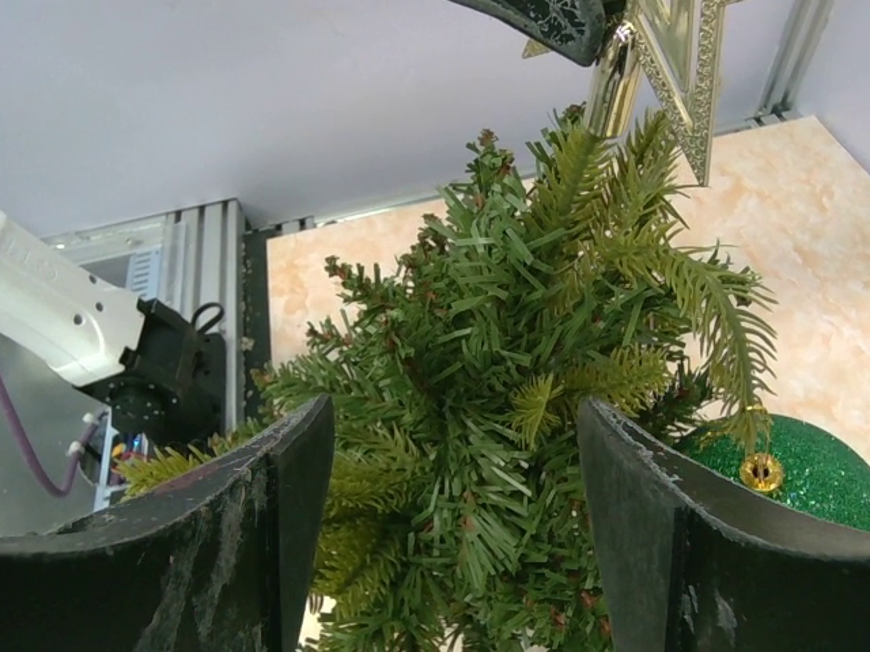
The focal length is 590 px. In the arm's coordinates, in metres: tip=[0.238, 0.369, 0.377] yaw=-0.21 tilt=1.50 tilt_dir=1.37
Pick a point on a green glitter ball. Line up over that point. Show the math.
Green glitter ball: pixel (832, 488)
Going straight down, the gripper lands at: (467, 493)
Offset right in the picture ~ 0.111 m
Offset up in the picture ~ -0.006 m
Picture right, in the arm's axes = (cos(yaw), sin(yaw)) = (cos(-0.21), sin(-0.21)) = (0.978, -0.208)
Picture up, in the arm's axes = (-sin(yaw), cos(yaw)) = (0.208, 0.978)
Move = offset right * picture right + offset up * picture up = 0.111 * (0.978, -0.208) + (-0.006) * (0.208, 0.978) = (0.107, -0.029) m
New position = tip + move = (0.238, 0.369) + (0.107, -0.029) = (0.345, 0.340) m
Length of the move = sqrt(0.107**2 + (-0.029)**2) = 0.111 m
Lined up before moving (within 0.02 m)? 0.111 >= 0.02, so no
